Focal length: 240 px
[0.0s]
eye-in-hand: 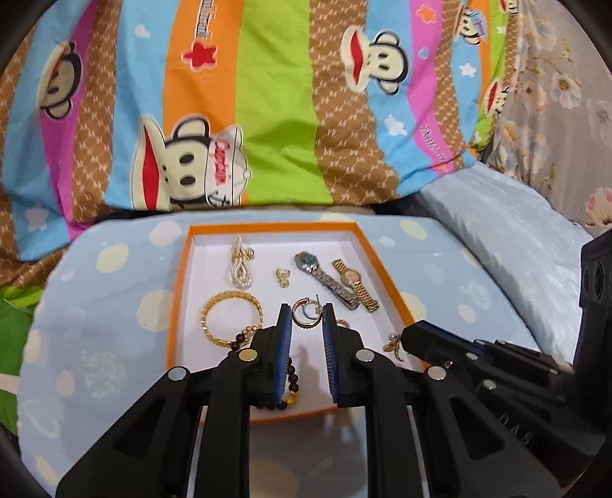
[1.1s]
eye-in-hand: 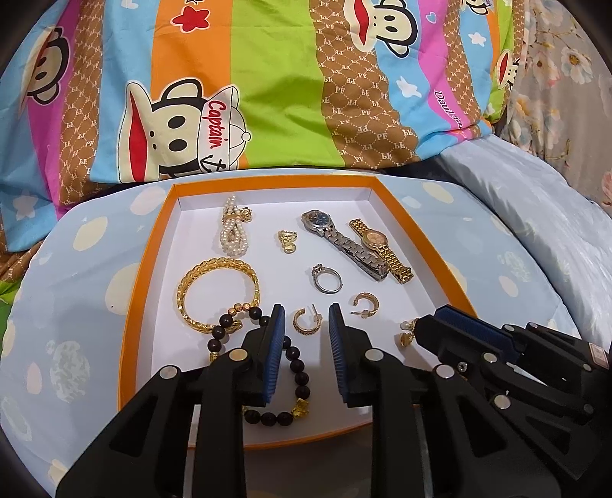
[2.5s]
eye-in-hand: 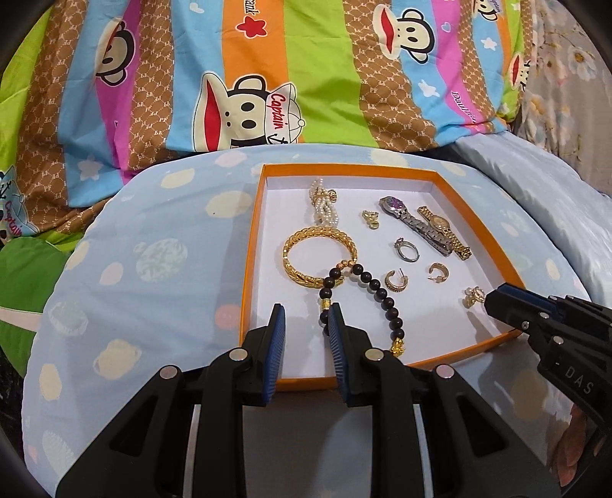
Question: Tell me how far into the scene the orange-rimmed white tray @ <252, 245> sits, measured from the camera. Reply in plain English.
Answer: I'd say 16.9 centimeters.

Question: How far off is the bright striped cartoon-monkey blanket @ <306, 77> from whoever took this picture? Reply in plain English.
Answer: 37.6 centimeters or so.

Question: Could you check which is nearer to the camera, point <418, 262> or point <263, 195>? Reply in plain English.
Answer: Point <418, 262> is nearer the lens.

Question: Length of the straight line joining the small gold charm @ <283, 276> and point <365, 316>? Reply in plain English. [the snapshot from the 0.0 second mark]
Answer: Estimated: 9.6 centimeters.

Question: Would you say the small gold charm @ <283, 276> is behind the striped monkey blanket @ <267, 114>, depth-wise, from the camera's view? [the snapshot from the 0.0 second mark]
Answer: no

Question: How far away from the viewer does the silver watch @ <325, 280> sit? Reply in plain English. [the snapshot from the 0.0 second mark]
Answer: I'd estimate 24.9 centimeters.

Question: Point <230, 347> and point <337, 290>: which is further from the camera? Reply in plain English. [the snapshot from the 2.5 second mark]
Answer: Farther: point <337, 290>

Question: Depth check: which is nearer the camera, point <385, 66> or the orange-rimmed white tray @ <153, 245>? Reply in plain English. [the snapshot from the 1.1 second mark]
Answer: The orange-rimmed white tray @ <153, 245> is in front.

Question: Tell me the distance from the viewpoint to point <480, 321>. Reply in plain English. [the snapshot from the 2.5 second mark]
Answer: Around 13.8 centimeters.

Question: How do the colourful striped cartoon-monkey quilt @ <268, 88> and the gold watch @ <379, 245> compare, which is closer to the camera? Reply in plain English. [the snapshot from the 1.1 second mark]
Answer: It's the gold watch.

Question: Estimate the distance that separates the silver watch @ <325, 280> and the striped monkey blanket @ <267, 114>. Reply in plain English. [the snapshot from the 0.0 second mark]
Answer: Just about 30.2 centimeters.

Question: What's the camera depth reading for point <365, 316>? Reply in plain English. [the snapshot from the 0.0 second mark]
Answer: 22.7 centimeters.

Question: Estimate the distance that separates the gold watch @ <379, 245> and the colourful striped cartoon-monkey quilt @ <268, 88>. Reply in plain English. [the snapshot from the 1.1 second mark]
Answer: Somewhere around 29.2 centimeters.

